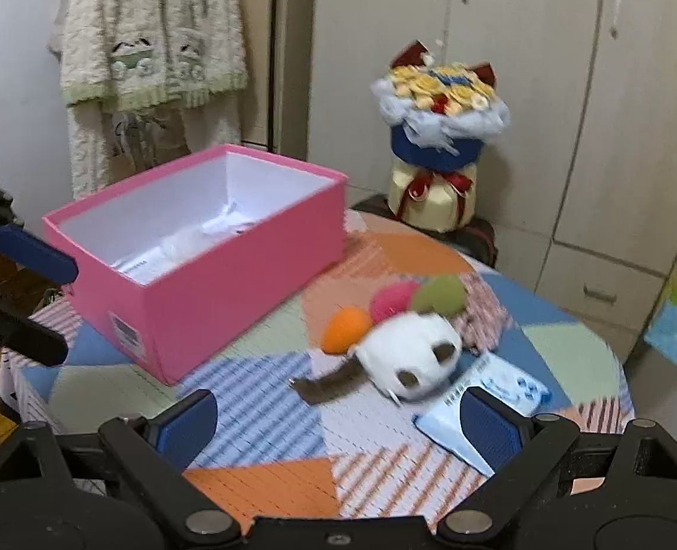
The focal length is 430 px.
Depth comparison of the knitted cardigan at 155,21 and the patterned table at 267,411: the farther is the knitted cardigan.
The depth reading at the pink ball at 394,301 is 41.5 centimetres.
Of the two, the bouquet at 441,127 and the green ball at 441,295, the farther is the bouquet.
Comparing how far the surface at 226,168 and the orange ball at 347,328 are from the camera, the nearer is the orange ball at 347,328.
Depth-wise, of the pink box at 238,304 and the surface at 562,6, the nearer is the pink box at 238,304.
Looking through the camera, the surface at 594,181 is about 91.4 centimetres away.
